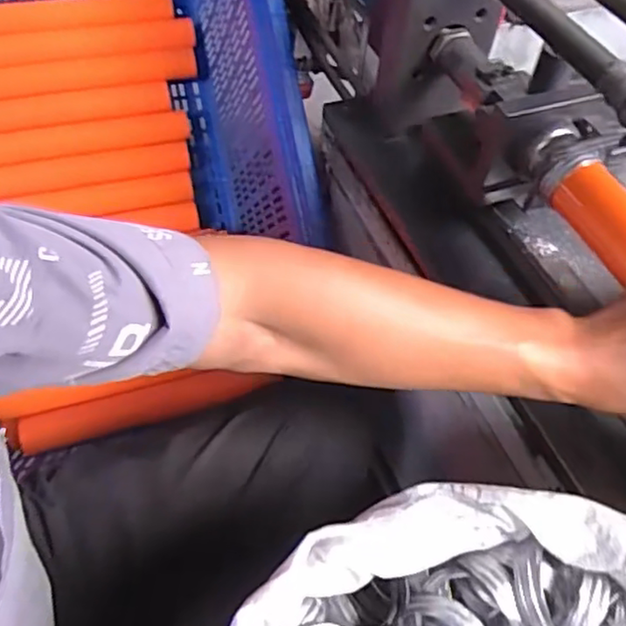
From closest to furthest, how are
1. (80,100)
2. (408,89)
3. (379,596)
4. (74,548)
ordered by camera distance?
1. (379,596)
2. (74,548)
3. (408,89)
4. (80,100)

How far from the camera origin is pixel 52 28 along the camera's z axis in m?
1.074

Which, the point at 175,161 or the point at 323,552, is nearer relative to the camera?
the point at 323,552

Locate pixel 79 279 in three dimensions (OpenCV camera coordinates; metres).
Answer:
(-0.110, -0.016, 0.305)

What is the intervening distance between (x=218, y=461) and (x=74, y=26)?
2.807 ft

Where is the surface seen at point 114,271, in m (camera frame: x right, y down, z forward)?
(-0.097, -0.021, 0.316)

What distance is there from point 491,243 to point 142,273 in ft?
1.454

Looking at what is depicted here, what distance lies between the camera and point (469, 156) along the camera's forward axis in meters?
0.631

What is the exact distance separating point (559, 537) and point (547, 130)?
342 millimetres

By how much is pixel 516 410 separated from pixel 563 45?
12.34 inches

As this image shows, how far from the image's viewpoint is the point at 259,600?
0.359 metres

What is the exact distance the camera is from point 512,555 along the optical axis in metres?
0.403

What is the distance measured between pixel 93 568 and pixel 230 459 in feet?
0.455

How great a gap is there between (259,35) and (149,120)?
0.352 meters

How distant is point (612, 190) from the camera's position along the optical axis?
1.757 ft

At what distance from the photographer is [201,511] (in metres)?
0.567

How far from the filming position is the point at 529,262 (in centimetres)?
64.0

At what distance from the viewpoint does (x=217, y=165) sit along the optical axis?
3.892ft

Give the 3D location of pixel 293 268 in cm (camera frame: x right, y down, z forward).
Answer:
(-1.1, -2.6, 37.0)

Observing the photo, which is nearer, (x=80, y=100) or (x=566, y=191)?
(x=566, y=191)

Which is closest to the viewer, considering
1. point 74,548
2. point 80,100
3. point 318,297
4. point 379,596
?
point 318,297

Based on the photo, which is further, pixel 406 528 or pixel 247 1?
pixel 247 1

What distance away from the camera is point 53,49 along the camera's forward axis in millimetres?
1074
